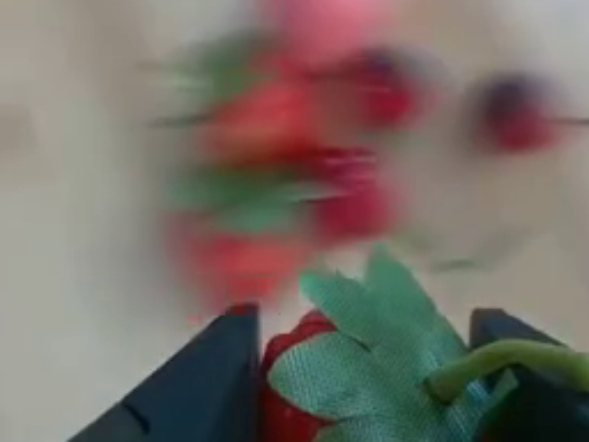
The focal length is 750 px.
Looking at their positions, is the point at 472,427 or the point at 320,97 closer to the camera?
the point at 472,427

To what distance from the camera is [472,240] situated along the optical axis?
19.9cm

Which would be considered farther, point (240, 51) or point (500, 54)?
point (500, 54)

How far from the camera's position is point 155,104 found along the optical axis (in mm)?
214

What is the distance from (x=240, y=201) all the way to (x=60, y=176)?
0.064m

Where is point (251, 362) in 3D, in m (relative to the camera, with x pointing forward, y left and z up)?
(0.088, 0.005, -0.016)

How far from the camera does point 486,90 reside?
0.623 ft

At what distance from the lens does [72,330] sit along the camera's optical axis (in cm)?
20.6

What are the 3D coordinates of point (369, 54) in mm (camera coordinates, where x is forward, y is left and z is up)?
(195, -20, 44)

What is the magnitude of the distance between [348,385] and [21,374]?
141 mm

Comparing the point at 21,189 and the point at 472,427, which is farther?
the point at 21,189

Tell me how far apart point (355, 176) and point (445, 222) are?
0.032 meters

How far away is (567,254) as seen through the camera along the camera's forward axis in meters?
0.197

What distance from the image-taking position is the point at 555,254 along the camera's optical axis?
7.75 inches

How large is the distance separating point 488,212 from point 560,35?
0.179 feet

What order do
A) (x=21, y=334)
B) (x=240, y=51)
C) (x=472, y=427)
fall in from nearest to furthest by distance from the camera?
(x=472, y=427) < (x=240, y=51) < (x=21, y=334)

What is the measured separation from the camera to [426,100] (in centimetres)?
20.7

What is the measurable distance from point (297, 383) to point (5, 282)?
143 millimetres

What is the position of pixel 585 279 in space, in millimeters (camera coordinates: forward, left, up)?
(195, -77, -15)

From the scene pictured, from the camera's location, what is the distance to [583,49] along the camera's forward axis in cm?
20.5

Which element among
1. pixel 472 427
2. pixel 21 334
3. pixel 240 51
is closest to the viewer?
pixel 472 427

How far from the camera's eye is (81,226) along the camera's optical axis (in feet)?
0.690

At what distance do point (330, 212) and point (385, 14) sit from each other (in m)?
0.066
